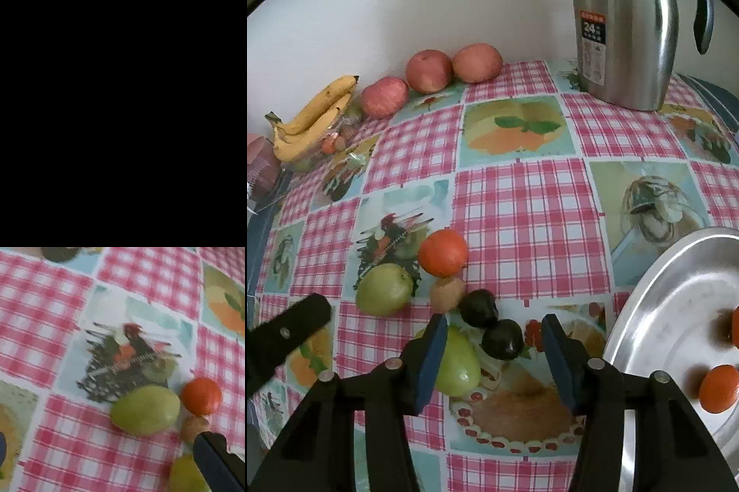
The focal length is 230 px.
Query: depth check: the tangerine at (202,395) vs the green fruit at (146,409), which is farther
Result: the tangerine
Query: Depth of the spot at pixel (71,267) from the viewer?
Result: 214mm
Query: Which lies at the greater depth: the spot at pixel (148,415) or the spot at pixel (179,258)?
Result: the spot at pixel (179,258)
